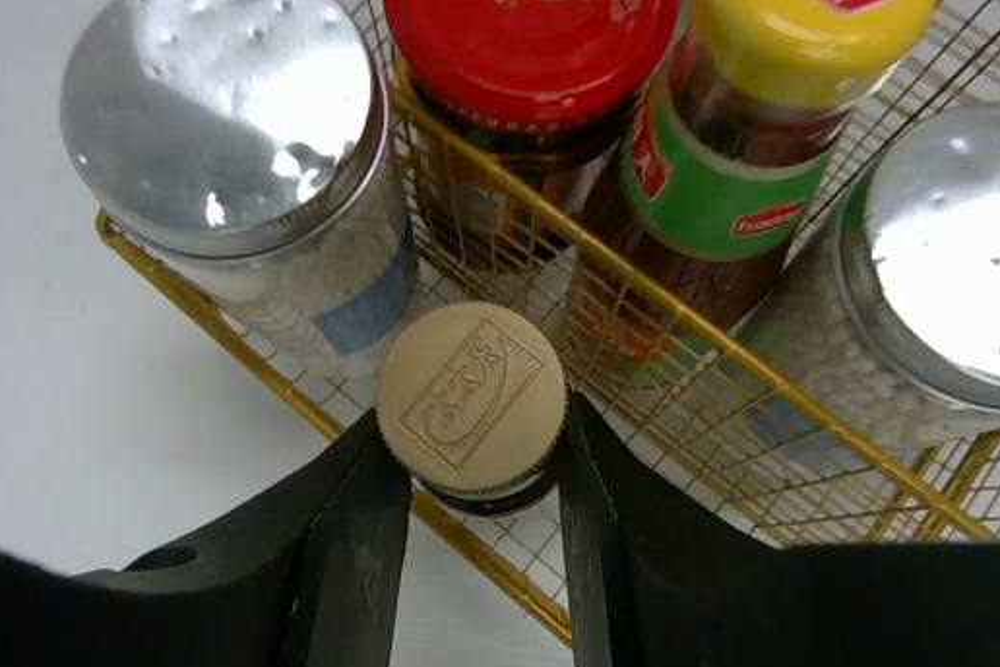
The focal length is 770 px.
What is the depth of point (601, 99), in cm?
16.1
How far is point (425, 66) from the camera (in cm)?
16.1
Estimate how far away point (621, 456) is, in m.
0.11
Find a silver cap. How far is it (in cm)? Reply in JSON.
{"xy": [223, 99], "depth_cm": 13.5}
